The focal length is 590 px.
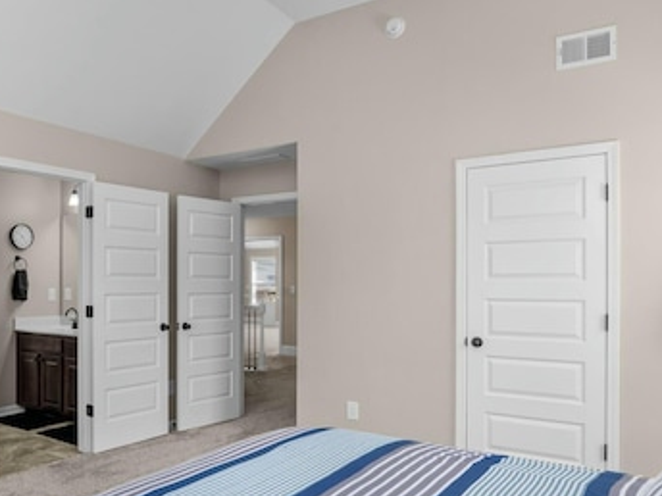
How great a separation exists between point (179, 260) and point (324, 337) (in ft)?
4.55

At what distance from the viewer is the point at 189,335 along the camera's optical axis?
15.8 ft

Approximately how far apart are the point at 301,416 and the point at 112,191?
220cm

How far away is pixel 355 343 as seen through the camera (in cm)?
419

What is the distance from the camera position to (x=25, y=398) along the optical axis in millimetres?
4880

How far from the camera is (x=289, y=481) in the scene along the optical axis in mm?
1730

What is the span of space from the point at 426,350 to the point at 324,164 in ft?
4.93

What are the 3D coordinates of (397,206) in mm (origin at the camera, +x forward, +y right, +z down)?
(4149, 415, -270)

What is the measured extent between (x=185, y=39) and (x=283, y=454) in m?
3.12

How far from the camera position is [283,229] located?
10106 mm

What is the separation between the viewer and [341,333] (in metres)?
4.23

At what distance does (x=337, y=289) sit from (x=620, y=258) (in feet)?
5.51

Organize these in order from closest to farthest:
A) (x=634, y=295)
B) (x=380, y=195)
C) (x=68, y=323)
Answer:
(x=634, y=295) → (x=380, y=195) → (x=68, y=323)

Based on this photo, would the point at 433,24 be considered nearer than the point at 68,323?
Yes

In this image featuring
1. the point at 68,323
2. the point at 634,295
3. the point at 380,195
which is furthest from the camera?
the point at 68,323

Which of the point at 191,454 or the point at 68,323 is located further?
the point at 68,323

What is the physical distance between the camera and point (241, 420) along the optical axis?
17.0 ft

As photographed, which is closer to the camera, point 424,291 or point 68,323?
point 424,291

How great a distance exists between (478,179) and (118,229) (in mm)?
2521

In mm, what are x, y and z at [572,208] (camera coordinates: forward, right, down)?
(3708, 1334, -211)

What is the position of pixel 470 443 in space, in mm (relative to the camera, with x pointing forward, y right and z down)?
(3835, 841, 1230)

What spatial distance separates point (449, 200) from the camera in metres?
3.99

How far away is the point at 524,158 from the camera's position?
3818 millimetres
